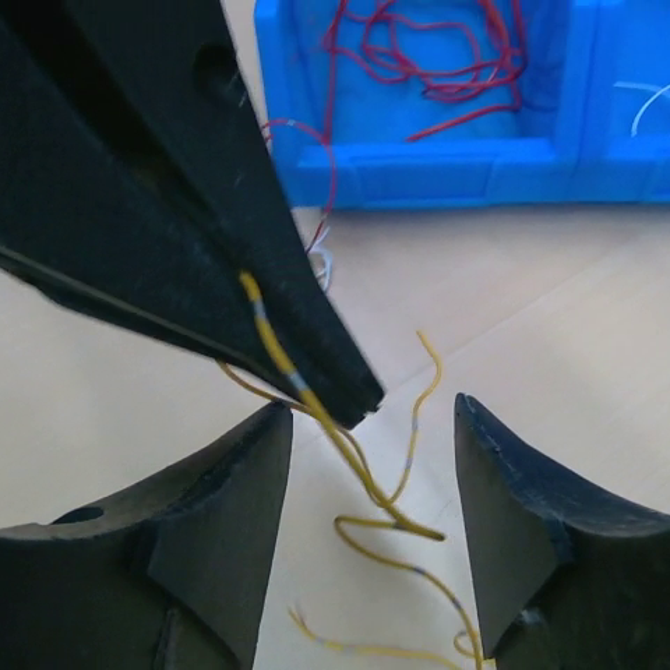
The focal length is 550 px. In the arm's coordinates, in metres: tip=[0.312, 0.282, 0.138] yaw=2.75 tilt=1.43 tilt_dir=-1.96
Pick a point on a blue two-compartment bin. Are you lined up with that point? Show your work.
Blue two-compartment bin: at (566, 147)
Spot straight below the gripper: (371, 410)
Gap right in the image ≈ 0.089 m
Gap up in the image ≈ 0.157 m
Image right, in the arm's axes = (cos(yaw), sin(yaw)) = (cos(2.75), sin(2.75)) = (-0.924, 0.382)
Image up, in the arm's axes = (-sin(yaw), cos(yaw)) = (-0.382, -0.924)
Move = gap right × image right + gap up × image up = 0.089 × (-0.924, 0.382) + 0.157 × (-0.382, -0.924) = (-0.142, -0.111) m
Target = tip + move = (0.312, 0.282) + (-0.142, -0.111) = (0.170, 0.171) m
Length of the move = √((-0.142)² + (-0.111)²) = 0.180 m
Lined up (within 0.02 m)? 0.180 ≥ 0.02, so no
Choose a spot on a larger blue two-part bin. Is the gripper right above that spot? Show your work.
Larger blue two-part bin: at (507, 157)
Spot straight below the gripper: (371, 410)
Gap right in the image ≈ 0.061 m
Gap up in the image ≈ 0.157 m
Image right, in the arm's axes = (cos(yaw), sin(yaw)) = (cos(2.75), sin(2.75)) = (-0.924, 0.382)
Image up, in the arm's axes = (-sin(yaw), cos(yaw)) = (-0.382, -0.924)
Move = gap right × image right + gap up × image up = 0.061 × (-0.924, 0.382) + 0.157 × (-0.382, -0.924) = (-0.116, -0.122) m
Target = tip + move = (0.312, 0.282) + (-0.116, -0.122) = (0.196, 0.160) m
Length of the move = √((-0.116)² + (-0.122)²) = 0.168 m
Lined up (within 0.02 m)? 0.168 ≥ 0.02, so no
